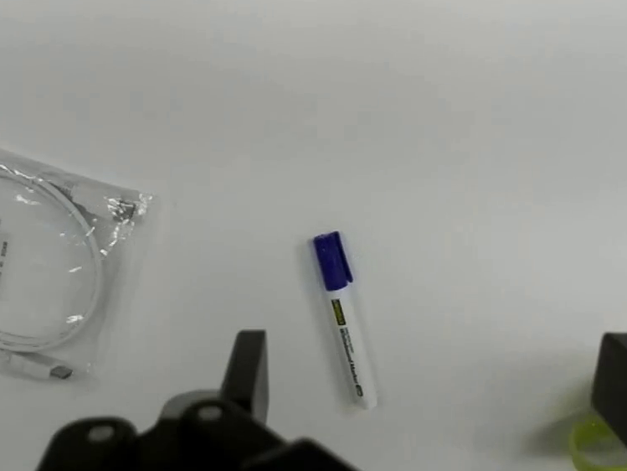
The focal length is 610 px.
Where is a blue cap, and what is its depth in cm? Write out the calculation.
Location: (337, 277)
Edge pixels: (324, 233), (340, 288)
Size in the image = √((340 - 324)² + (288 - 233)²) = 57 px
Real size ≈ 3.9 cm
Distance from the camera = focal length × real size / size in the image = 610 × 3.9 / 57 = 41.7 cm
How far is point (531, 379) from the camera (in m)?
0.46
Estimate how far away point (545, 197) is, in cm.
42.4
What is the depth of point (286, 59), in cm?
39.4
